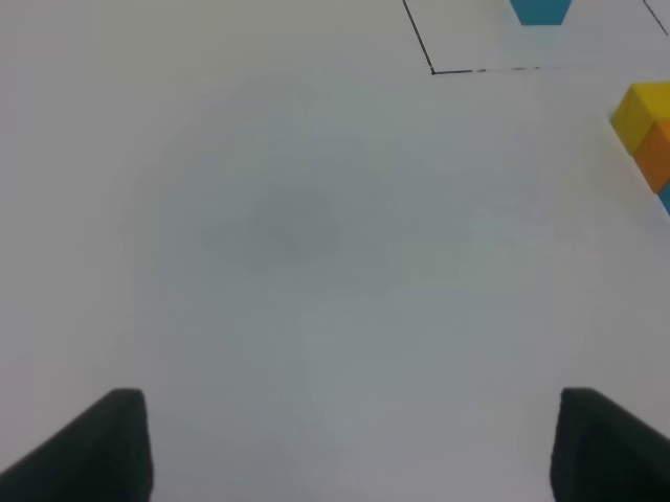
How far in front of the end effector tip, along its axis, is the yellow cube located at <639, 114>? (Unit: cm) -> 37.3 centimeters more.
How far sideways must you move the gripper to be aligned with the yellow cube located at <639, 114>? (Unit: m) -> Should be 0.219 meters to the right.
